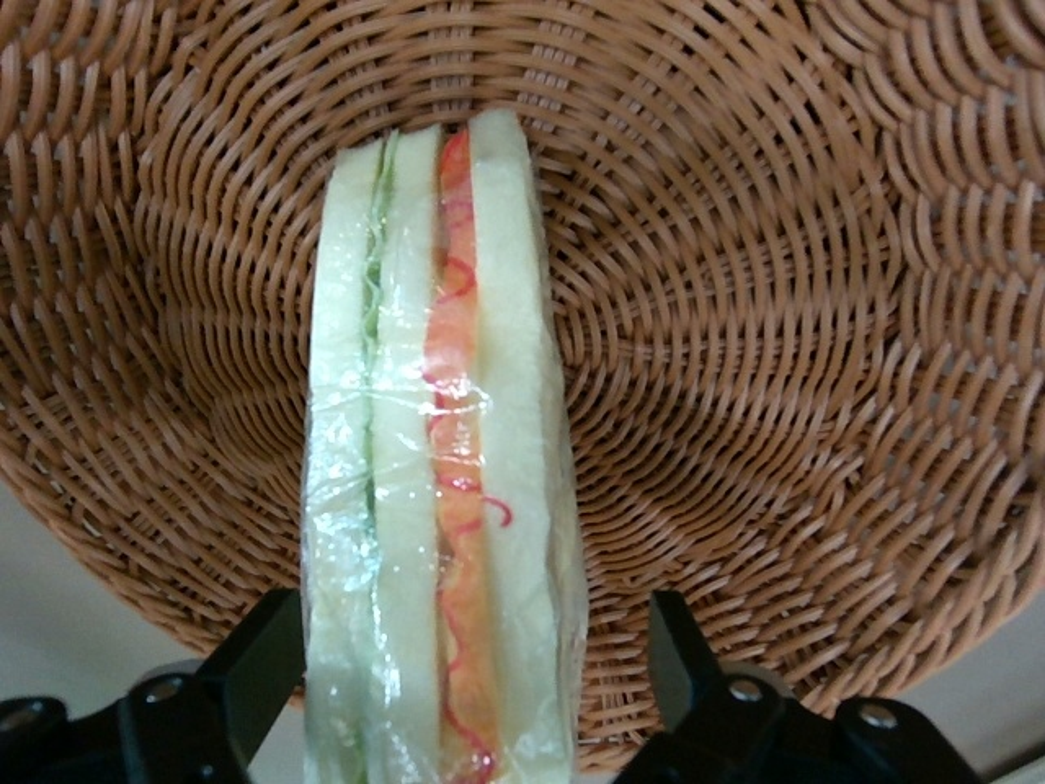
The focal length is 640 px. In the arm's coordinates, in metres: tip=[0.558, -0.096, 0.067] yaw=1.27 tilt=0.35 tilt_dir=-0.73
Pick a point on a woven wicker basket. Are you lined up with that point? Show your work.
Woven wicker basket: pixel (784, 327)
Where the gripper would land: (514, 481)
Offset right in the picture ≈ 0.076 m
Offset up in the picture ≈ 0.058 m
Picture right, in the arm's axes = (cos(yaw), sin(yaw)) = (cos(1.27), sin(1.27)) = (0.296, 0.955)
Picture up, in the arm's axes = (-sin(yaw), cos(yaw)) = (-0.955, 0.296)
Move = offset right × picture right + offset up × picture up = 0.076 × (0.296, 0.955) + 0.058 × (-0.955, 0.296) = (-0.033, 0.090) m
New position = tip + move = (0.558, -0.096) + (-0.033, 0.090) = (0.525, -0.006) m
Length of the move = √((-0.033)² + 0.090²) = 0.096 m
Lined up (within 0.02 m)? 0.096 ≥ 0.02, so no
